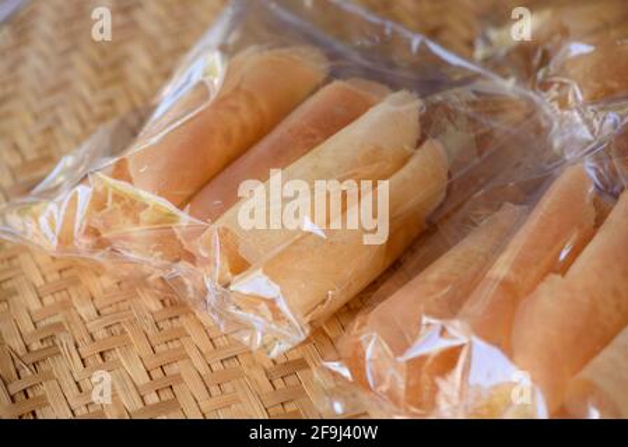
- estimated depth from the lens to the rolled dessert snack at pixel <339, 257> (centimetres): 45
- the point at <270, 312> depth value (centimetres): 45
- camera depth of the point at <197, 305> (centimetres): 47
